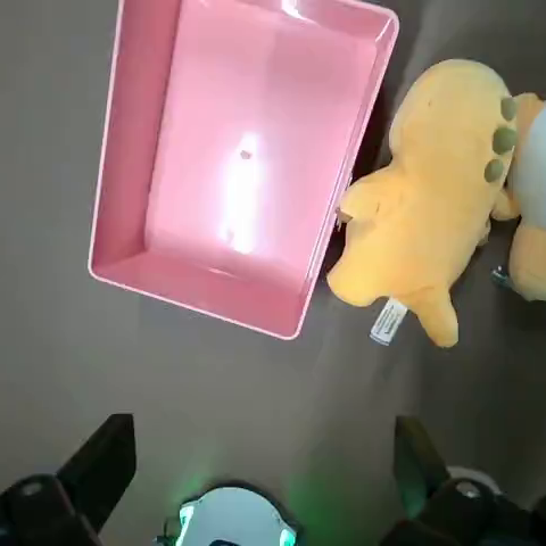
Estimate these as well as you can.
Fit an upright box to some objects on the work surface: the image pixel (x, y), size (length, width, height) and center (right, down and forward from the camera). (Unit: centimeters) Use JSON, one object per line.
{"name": "yellow plush toy", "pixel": [416, 222], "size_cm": [23.9, 15.7, 13.0], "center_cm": [15.8, -7.0, 43.5]}

